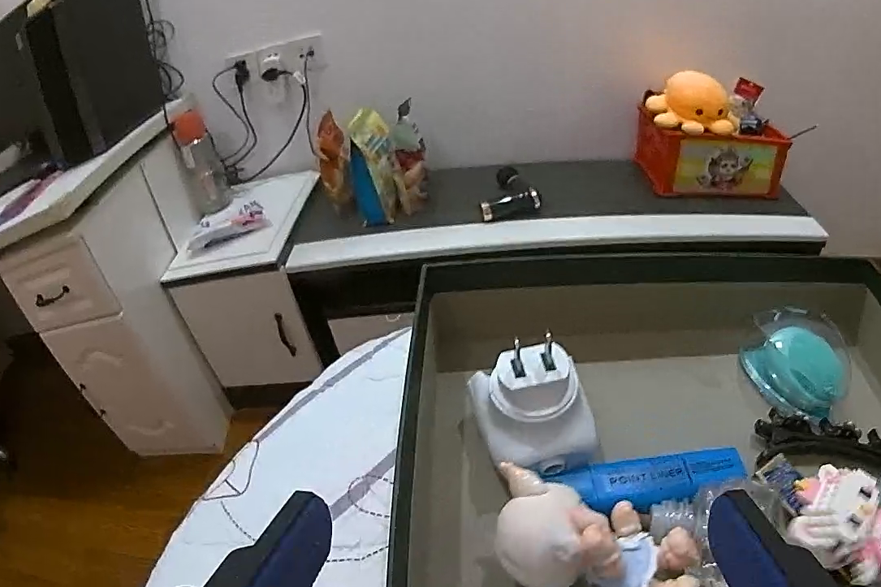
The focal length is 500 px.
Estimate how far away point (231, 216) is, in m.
0.970
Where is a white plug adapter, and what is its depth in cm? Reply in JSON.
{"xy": [535, 407], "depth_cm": 19.9}
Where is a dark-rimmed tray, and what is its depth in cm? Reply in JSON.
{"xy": [406, 474], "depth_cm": 17.7}
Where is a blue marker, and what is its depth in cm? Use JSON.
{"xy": [656, 475], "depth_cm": 20.8}
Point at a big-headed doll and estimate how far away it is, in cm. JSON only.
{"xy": [584, 552], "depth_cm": 15.3}
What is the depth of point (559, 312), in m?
0.270
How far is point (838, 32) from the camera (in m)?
0.922
